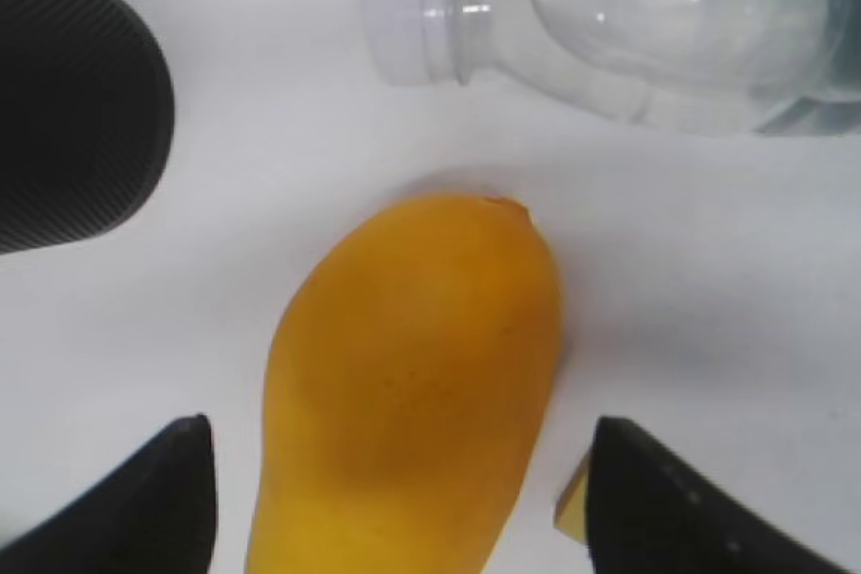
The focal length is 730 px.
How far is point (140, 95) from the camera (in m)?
0.199
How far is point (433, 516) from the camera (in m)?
0.156
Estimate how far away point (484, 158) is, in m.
0.190
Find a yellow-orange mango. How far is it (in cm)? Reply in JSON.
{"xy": [417, 348], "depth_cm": 14.9}
